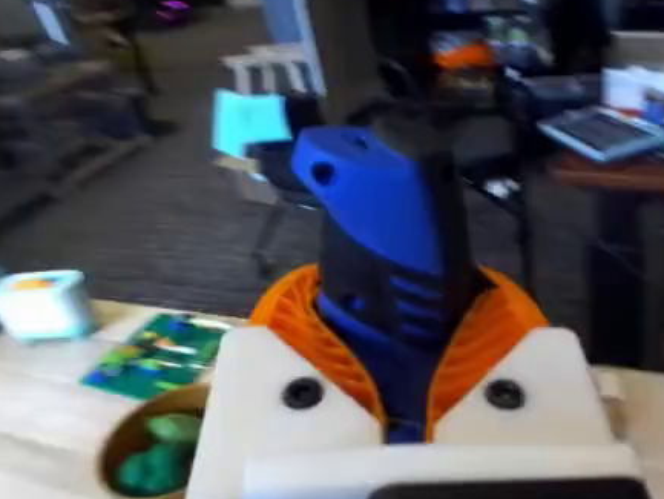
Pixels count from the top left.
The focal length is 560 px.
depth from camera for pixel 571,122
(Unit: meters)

About 1.56 m from the camera.

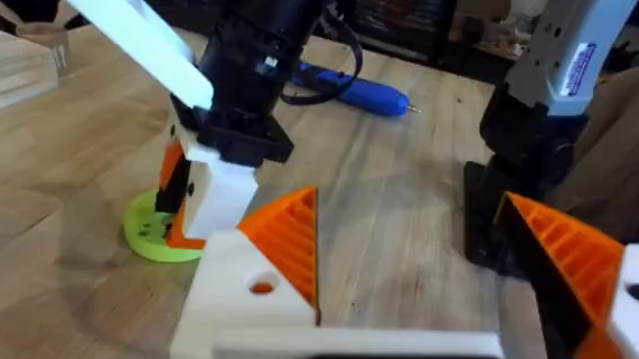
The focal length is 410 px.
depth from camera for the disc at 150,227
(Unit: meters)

About 0.35 m from the camera.

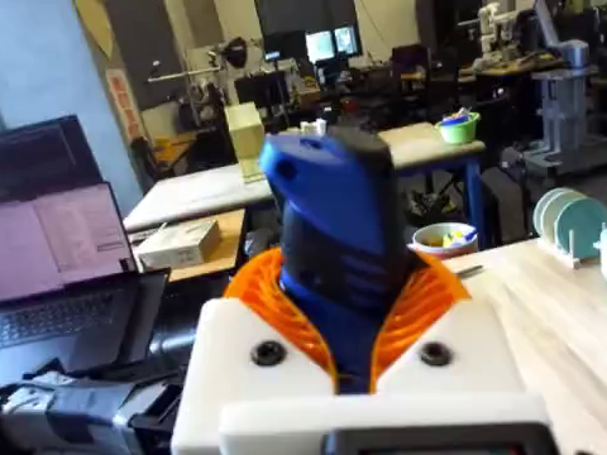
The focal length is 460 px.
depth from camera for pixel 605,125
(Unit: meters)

About 2.23 m from the camera.

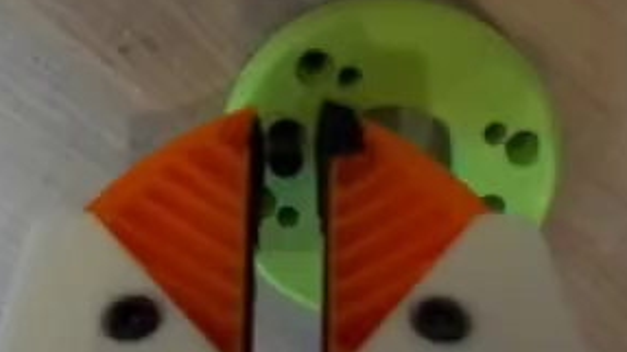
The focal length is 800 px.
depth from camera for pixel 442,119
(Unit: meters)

About 0.21 m from the camera.

